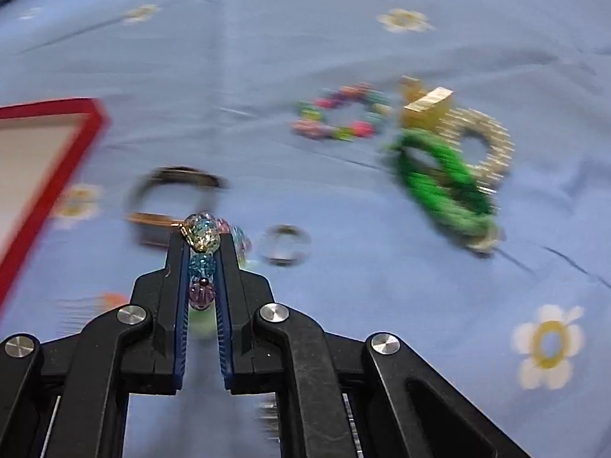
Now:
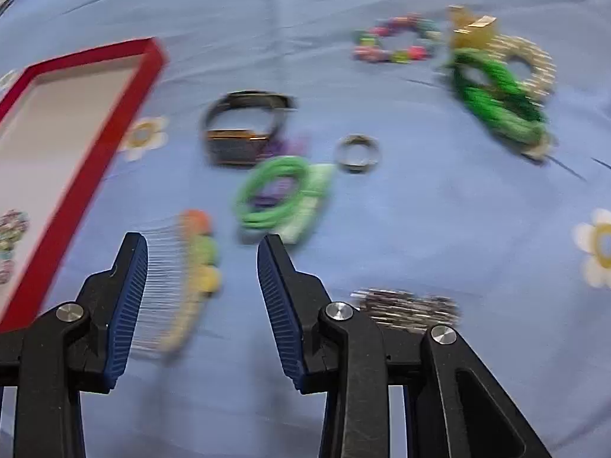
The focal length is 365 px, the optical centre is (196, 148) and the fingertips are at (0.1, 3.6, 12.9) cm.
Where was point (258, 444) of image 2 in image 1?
out of view
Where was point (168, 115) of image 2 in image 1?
[101, 184]
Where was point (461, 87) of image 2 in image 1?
[405, 172]
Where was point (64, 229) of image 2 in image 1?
out of view
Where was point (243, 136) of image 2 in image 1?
[163, 222]
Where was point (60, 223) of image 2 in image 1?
out of view
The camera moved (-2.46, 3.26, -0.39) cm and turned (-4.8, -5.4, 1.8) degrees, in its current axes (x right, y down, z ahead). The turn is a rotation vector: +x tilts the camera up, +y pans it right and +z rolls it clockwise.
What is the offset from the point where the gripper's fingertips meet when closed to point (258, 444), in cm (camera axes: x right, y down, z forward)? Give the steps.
In image 1: out of view, so can't triangulate
Depth ≈ 12.1 cm
Right of the camera ≈ 2.7 cm
Down from the camera ≈ 13.2 cm
From the fingertips = (right, down, depth) - fingertips = (2.7, 13.2, 12.1) - (0.1, 3.6, 12.9) = (2.6, 9.6, -0.8) cm
Would the fingertips close on that exact spot? no
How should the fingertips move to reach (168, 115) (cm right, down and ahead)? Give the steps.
In image 1: (101, 184)
Lens distortion: small
Without the rotation = (101, 184) rotated by (4.8, 5.4, -1.8) degrees = (138, 155)
Shift in y = 155 - 115 = 40 px
Pixels from centre = 155 - 148 = 7 px
Depth = (focal length × move down - pixels from centre × move ahead) / shift = (365 × 3.26 - 7 × (-0.39)) / 40 = (1189.9 - (-2.73)) / 40 = 1192.63 / 40 = 29.8 cm
Right of the camera = (x - centre x) × depth / focal length = (168 - 196) × 29.8 / 365 = -2.3 cm
Down from the camera = (y - centre y) × depth / focal length = (115 - 148) × 29.8 / 365 = -2.7 cm
From the fingertips = (right, down, depth) - fingertips = (-2.3, -2.7, 29.8) - (0.1, 3.6, 12.9) = (-2.4, -6.3, 16.9) cm
Would the fingertips close on that exact spot? no
